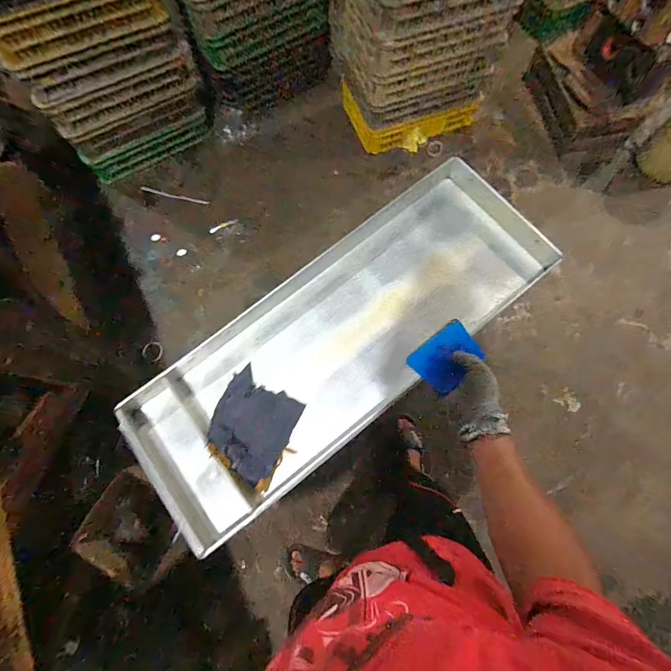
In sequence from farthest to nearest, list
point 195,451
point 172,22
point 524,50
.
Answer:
point 524,50 > point 172,22 > point 195,451

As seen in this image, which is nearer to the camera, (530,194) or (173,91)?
(173,91)

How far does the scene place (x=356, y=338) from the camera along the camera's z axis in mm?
801

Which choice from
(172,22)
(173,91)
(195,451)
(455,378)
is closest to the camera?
(455,378)

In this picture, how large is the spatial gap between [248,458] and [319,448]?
14.9 cm

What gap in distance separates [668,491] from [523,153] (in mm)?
1796

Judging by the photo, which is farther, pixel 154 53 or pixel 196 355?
pixel 154 53

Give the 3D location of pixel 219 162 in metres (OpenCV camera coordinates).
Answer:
(-0.620, -0.911, 1.908)

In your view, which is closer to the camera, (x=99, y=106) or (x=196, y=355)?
(x=196, y=355)

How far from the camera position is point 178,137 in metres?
1.800

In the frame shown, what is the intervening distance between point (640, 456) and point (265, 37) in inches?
96.43

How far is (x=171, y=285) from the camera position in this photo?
1.664 meters

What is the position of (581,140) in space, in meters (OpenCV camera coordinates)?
(1.316, -1.034, 1.918)

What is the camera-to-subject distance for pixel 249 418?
757 millimetres

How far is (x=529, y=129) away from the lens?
208.7cm

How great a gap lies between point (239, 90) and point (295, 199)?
57.6 cm

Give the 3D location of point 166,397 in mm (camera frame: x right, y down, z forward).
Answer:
(-368, 138, 762)

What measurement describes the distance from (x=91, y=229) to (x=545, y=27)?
8.206ft

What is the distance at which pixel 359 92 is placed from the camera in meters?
1.750

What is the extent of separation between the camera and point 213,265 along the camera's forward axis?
1.680 meters

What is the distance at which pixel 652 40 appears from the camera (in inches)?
61.50

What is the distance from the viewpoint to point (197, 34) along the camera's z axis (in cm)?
159.8

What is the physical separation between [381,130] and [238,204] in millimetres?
854
